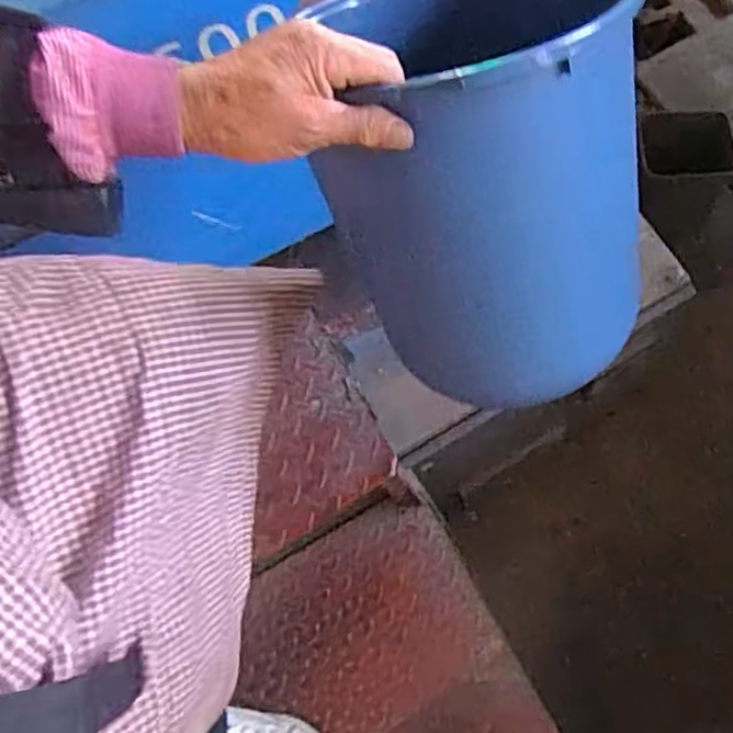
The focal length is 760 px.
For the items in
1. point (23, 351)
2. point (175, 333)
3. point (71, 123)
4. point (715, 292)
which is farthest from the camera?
point (715, 292)

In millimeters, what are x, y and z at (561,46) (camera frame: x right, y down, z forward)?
(104, -171, 376)

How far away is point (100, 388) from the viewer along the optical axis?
0.53 metres

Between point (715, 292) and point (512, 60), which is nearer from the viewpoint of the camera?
point (512, 60)

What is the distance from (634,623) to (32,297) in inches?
76.15

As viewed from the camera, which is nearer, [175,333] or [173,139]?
[173,139]

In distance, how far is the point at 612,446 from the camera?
2024mm

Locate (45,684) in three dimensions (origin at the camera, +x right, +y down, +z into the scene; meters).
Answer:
(-0.147, 0.149, 0.424)

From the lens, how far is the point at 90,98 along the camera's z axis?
1.238ft

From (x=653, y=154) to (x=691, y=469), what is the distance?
92.1cm

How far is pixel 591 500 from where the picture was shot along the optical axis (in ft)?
6.73

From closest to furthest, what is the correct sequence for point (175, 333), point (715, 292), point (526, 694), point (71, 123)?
point (71, 123) → point (175, 333) → point (526, 694) → point (715, 292)

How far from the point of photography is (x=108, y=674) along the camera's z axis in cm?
45.2

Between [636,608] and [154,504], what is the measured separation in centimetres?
182.9

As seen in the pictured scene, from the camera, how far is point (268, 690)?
3.863 ft

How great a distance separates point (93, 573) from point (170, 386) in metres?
0.12

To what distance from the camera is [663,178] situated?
1.91 meters

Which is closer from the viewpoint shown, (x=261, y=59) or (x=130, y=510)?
(x=261, y=59)

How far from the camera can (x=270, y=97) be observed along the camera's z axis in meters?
0.38

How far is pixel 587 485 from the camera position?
6.722ft

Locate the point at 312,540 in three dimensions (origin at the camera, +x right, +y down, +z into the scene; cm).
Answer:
(-6.7, 25.8, 123.8)

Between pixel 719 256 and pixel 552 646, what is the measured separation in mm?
1153

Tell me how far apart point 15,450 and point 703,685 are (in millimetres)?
2054
